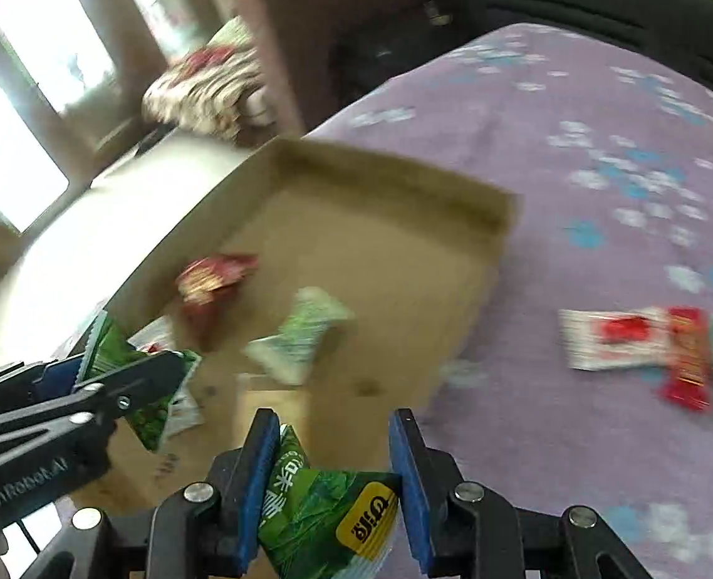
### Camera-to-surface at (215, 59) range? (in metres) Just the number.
1.86

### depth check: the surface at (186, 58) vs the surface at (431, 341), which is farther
surface at (186, 58)

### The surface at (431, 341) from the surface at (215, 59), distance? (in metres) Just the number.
2.30

